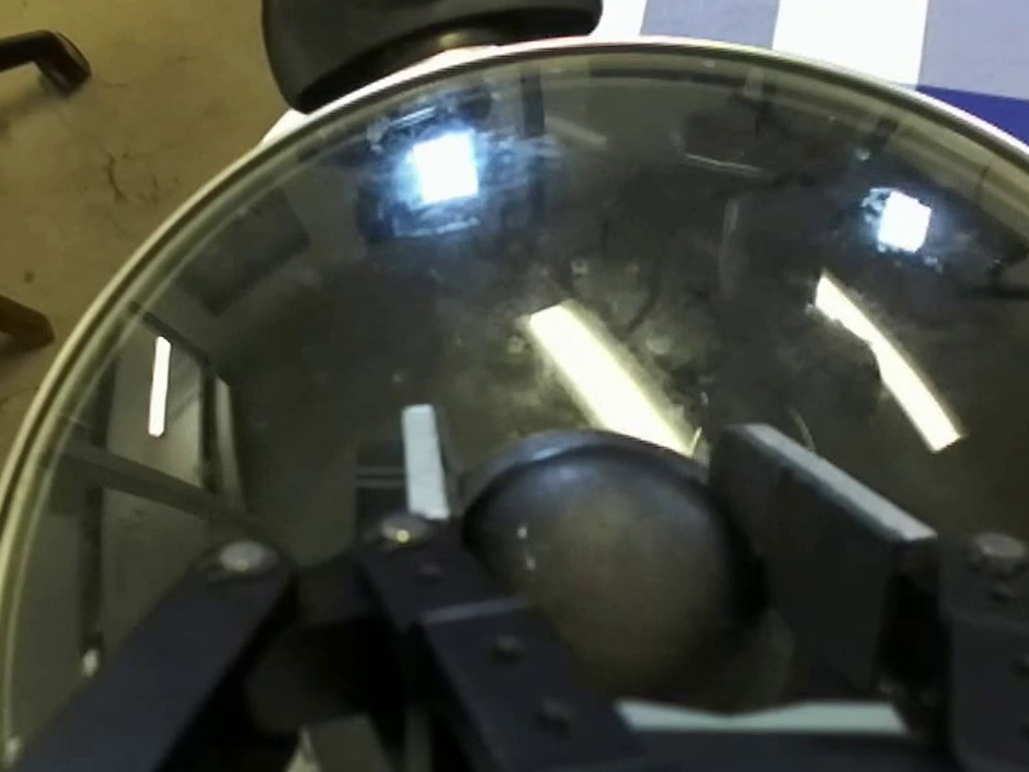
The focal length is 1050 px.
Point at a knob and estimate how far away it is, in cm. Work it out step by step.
Pixel: (612, 560)
Edge pixels: (519, 443), (729, 655)
Span in the image = √((729 − 519)² + (655 − 443)²) = 298 px
Real span ≈ 4.2 cm
Distance from the camera = focal length × real span / span in the image = 1050 × 4.2 / 298 = 14.8 cm
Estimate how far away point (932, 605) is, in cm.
10.9
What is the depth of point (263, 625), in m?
0.108
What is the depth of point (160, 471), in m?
0.215
